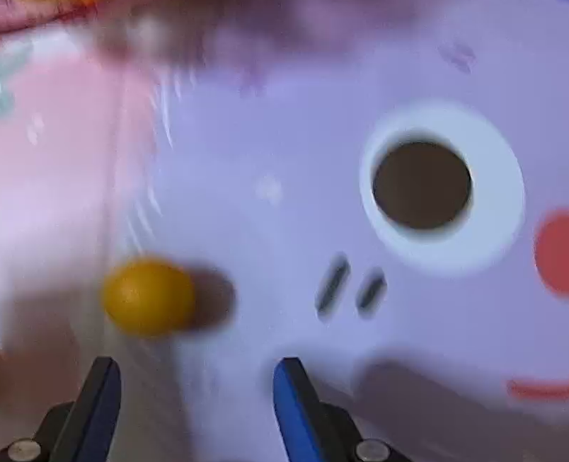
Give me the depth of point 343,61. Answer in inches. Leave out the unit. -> 7.2
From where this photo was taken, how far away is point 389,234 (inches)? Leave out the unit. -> 6.4
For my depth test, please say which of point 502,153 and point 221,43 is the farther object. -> point 221,43
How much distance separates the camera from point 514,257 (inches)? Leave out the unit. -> 5.9
